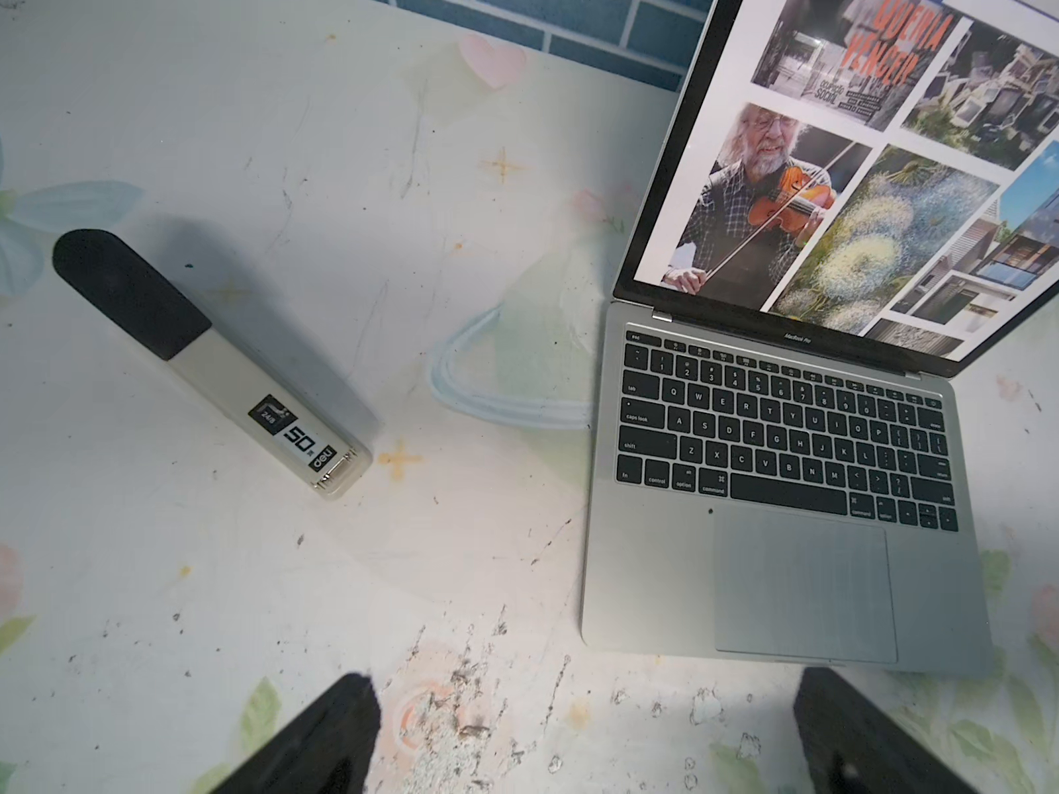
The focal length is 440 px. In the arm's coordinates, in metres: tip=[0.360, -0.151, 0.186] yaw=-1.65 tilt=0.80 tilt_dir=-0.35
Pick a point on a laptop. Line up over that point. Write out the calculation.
Laptop: at (912, 158)
Going straight down, the gripper lands at: (504, 611)
Error right in the picture ≈ 0.191 m
Error up in the picture ≈ 0.219 m
Picture right, in the arm's axes = (cos(yaw), sin(yaw)) = (cos(-1.65), sin(-1.65)) = (-0.079, -0.997)
Picture up, in the arm's axes = (-sin(yaw), cos(yaw)) = (0.997, -0.079)
Move = error right × picture right + error up × picture up = 0.191 × (-0.079, -0.997) + 0.219 × (0.997, -0.079) = (0.203, -0.208) m
New position = tip + move = (0.360, -0.151) + (0.203, -0.208) = (0.563, -0.359) m
Length of the move = √(0.203² + (-0.208)²) = 0.291 m
Lined up to begin with (within 0.02 m)? 0.291 ≥ 0.02, so no
